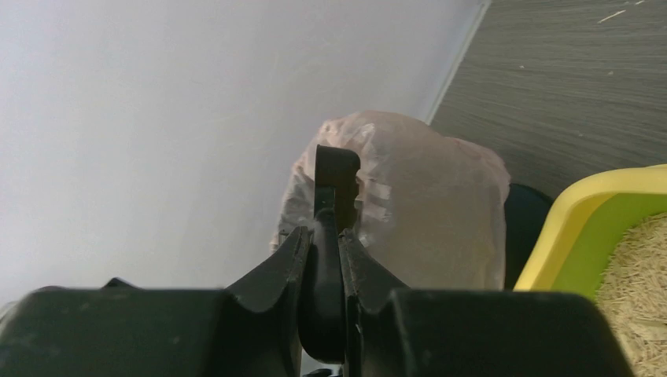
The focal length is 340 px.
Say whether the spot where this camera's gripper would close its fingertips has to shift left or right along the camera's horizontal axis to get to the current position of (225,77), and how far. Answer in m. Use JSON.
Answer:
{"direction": "left", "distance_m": 0.182}

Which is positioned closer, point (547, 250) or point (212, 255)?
point (547, 250)

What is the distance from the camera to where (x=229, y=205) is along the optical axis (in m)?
0.706

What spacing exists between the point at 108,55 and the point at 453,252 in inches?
23.47

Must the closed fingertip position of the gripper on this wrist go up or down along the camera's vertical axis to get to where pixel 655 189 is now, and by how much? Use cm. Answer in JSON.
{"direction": "up", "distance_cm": 2.0}

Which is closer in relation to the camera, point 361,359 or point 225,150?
point 361,359

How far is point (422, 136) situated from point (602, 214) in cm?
15.8

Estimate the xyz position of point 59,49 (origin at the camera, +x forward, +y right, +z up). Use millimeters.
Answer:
(523, -419, 222)

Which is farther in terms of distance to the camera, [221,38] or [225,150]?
[225,150]

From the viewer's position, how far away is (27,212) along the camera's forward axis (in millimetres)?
610

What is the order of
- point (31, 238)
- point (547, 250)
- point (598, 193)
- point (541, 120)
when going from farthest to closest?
point (31, 238) → point (541, 120) → point (547, 250) → point (598, 193)

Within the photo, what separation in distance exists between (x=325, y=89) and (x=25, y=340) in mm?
664

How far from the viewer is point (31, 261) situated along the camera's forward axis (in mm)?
647

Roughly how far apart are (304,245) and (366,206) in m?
0.136

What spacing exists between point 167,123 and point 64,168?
19.4 cm

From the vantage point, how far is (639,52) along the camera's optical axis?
351 mm

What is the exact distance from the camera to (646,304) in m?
0.273

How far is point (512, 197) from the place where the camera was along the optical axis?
1.400ft

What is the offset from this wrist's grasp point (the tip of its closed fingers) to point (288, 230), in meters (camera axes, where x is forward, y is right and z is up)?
(0.283, -0.049, -0.030)

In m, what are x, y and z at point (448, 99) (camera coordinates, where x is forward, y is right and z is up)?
(0.613, 0.216, 0.169)

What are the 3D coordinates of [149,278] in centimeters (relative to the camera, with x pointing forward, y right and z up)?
(72.7, -38.8, -18.4)

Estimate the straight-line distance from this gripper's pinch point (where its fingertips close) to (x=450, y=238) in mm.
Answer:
141

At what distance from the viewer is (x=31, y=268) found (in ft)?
2.141

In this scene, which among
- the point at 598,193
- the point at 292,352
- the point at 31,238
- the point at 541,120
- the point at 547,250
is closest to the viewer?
the point at 292,352

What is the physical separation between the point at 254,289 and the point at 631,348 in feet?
1.135

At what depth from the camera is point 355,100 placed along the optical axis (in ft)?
2.243

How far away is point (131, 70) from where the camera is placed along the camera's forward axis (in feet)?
1.838
